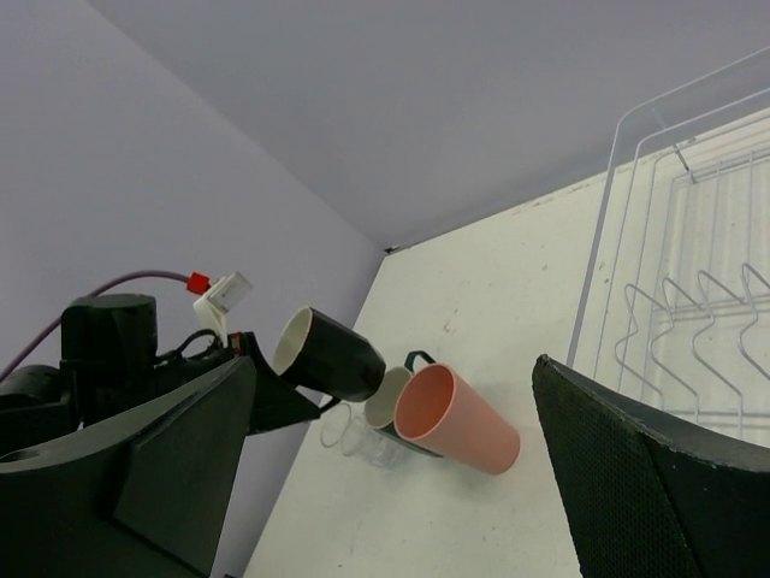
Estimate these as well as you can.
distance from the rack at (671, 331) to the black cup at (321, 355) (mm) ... 354
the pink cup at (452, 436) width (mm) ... 73
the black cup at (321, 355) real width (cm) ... 7.3
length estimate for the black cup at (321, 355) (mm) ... 121
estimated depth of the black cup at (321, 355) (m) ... 0.489
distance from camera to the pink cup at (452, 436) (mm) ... 463
